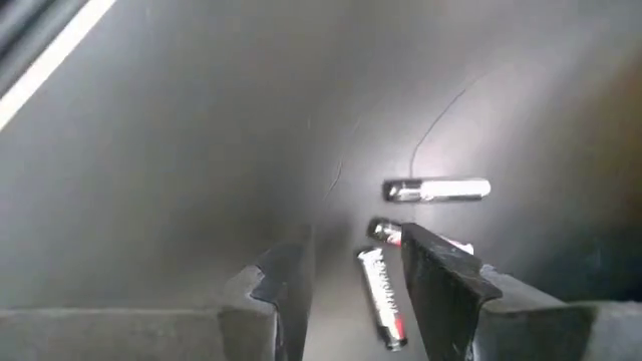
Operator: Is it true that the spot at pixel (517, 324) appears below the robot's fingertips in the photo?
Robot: yes
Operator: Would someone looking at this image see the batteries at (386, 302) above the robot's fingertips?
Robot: no
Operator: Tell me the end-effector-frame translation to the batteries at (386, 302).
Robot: 1.8 centimeters right, 4.4 centimeters down, 1.9 centimeters forward
